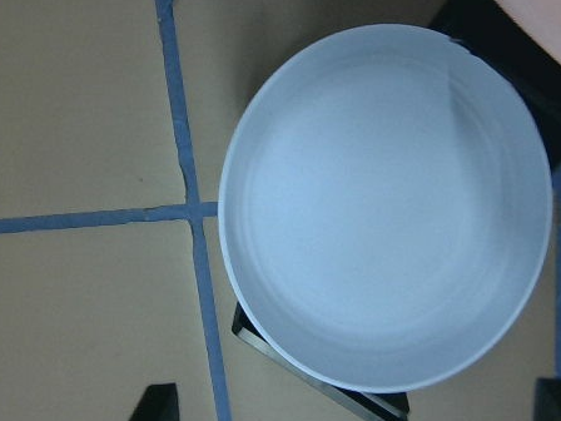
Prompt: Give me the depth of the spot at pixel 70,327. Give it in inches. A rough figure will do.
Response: 16

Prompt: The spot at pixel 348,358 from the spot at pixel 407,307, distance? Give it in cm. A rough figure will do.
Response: 5

